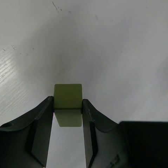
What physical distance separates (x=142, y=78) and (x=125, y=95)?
1.70 inches

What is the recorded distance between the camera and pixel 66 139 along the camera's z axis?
0.728ft

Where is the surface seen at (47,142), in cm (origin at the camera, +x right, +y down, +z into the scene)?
(-3.1, 5.0, 11.5)

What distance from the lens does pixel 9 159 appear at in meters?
0.052

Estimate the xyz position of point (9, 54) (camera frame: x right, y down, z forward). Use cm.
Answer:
(-8.9, -3.5, 15.9)

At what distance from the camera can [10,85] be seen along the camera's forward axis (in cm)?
16.8

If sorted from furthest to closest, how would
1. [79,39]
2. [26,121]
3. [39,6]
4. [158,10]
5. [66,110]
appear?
[158,10] → [79,39] → [39,6] → [66,110] → [26,121]

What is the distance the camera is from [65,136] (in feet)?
0.720

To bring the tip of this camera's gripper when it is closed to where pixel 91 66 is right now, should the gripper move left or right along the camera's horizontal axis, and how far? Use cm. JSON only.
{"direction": "right", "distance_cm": 2.9}

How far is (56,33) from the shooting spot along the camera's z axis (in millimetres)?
172

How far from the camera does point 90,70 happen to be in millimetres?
204

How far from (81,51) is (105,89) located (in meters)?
0.074

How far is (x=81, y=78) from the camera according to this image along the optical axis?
20.2 cm

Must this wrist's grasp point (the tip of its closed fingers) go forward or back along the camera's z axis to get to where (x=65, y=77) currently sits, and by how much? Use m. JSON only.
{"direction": "forward", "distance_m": 0.044}

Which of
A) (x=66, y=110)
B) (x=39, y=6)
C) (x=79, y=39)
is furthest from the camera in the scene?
(x=79, y=39)

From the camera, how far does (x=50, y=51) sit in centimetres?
17.5

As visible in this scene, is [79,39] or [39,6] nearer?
[39,6]

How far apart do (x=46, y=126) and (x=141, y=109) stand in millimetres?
210

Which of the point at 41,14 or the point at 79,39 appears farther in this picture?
the point at 79,39

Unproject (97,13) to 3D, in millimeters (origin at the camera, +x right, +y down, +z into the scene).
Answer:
(18, -93, 185)

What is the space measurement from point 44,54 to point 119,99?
5.69 inches

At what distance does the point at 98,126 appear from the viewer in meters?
0.073

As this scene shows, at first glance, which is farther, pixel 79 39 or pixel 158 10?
pixel 158 10

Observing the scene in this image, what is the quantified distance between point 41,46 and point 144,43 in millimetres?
161

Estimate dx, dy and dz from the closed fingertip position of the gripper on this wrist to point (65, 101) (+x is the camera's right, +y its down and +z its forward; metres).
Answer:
(-0.001, -0.001, -0.010)

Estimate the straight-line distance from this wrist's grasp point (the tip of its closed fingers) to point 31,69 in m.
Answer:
0.067

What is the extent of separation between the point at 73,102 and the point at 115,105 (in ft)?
0.400
